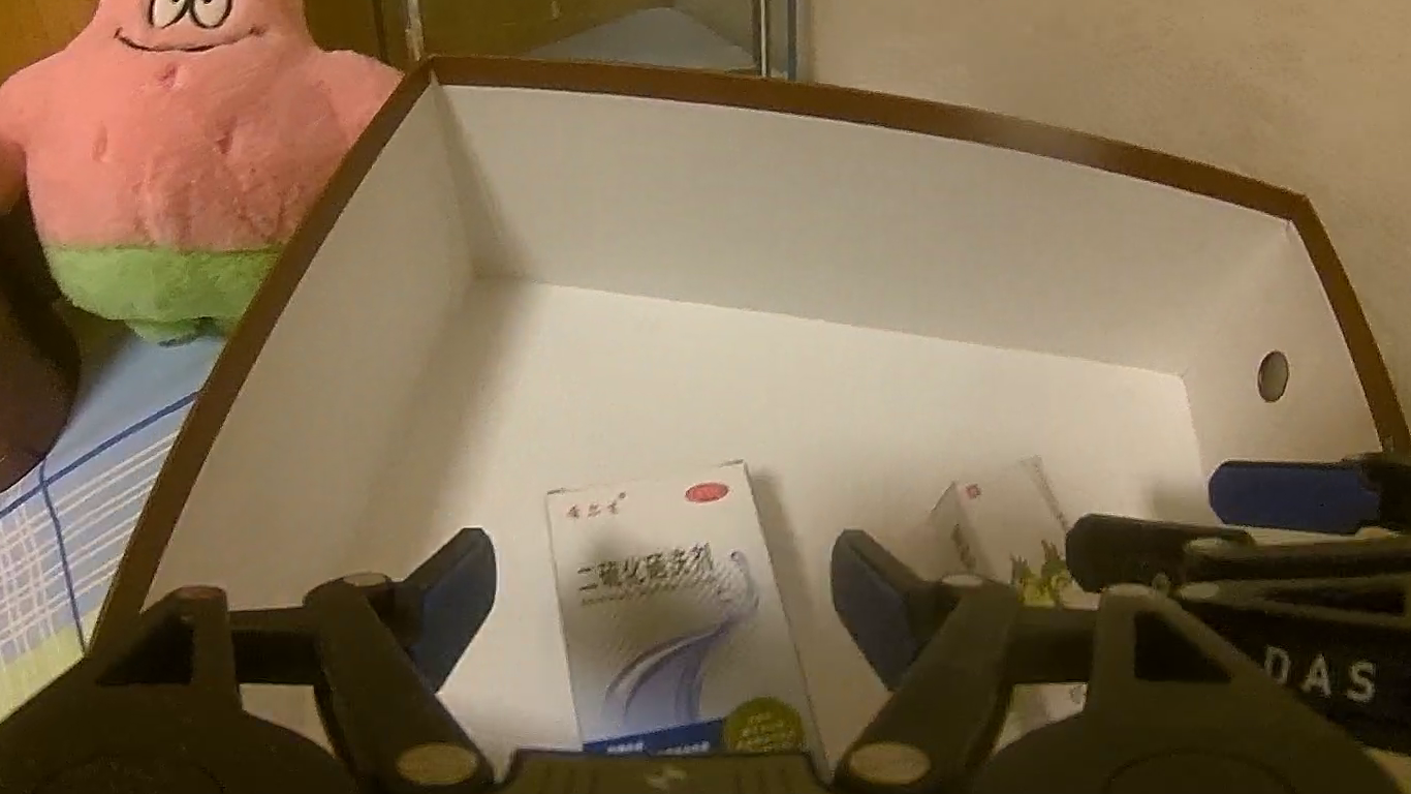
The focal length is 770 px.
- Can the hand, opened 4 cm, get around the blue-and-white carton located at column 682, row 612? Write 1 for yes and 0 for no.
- 0
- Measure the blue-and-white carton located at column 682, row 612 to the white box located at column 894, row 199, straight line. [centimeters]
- roughly 15.9 cm
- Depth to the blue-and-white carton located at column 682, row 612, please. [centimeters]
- 21.0 cm.
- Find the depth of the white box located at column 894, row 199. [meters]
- Around 0.264 m.
